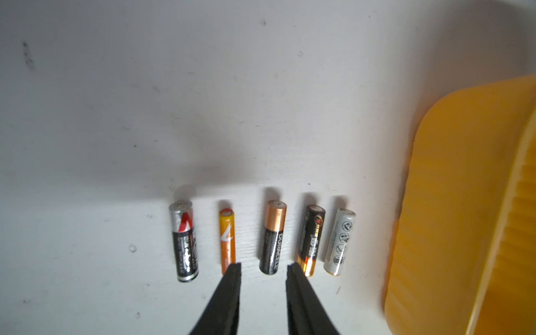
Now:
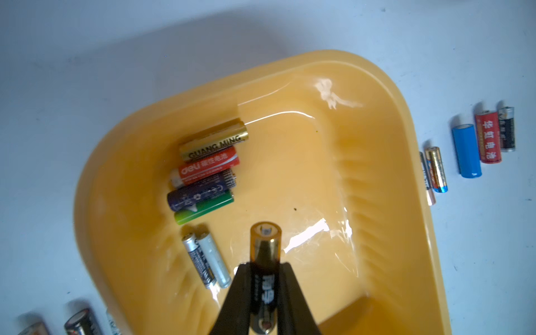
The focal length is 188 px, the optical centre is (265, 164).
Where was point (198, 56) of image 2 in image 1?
[483, 31]
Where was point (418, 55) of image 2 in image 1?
out of view
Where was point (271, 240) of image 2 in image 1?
moved
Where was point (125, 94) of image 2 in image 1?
[430, 33]
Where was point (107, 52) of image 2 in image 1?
out of view
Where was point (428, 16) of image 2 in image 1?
out of view
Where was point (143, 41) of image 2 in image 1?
out of view
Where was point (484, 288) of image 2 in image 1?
out of view
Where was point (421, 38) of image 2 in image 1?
out of view
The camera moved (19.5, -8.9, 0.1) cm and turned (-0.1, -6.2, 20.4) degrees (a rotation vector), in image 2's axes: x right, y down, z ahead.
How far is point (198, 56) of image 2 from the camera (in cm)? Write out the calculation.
Match in image 1: (483, 31)
Lens distortion: small, but non-square pixels can throw off triangulation
Depth ≈ 13.4 cm
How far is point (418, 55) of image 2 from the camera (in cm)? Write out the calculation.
Match in image 1: out of view, so can't triangulate
Depth ≈ 16.6 cm
